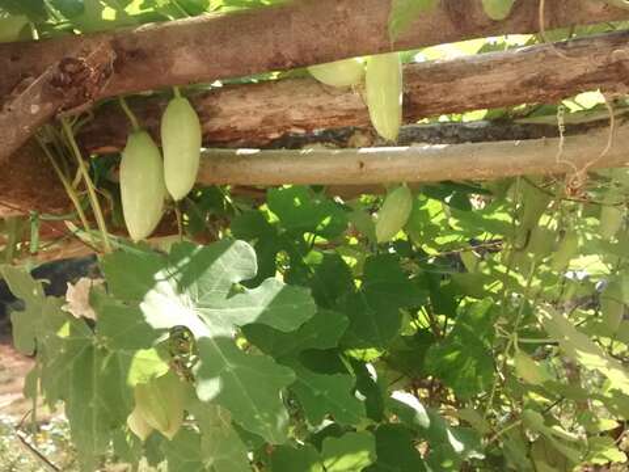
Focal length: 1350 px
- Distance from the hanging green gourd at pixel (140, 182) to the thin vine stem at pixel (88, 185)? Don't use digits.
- Four centimetres.
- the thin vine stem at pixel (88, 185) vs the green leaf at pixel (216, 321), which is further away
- The thin vine stem.
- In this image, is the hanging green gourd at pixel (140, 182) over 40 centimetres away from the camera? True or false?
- True.
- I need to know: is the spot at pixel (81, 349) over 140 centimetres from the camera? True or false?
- False.
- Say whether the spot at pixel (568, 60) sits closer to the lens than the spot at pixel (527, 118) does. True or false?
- True.
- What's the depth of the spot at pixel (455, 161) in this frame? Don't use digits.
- Sixty-nine centimetres.
